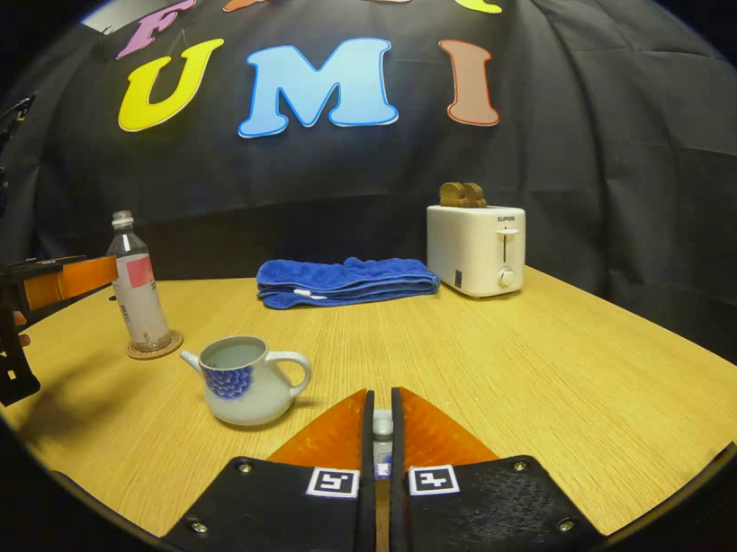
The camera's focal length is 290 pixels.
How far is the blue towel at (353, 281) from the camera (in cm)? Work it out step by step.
Actual span ≈ 33.5 cm
Opposite edges: (258, 285), (438, 279)
Span in the image = sqrt((438 - 258)^2 + (285 - 279)^2) = 180 px
Depth = focal length * actual span / span in the image = 290 * 33.5 / 180 = 54.0 cm
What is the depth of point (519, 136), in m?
0.65
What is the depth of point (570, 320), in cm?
34.4
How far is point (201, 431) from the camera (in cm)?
16.2
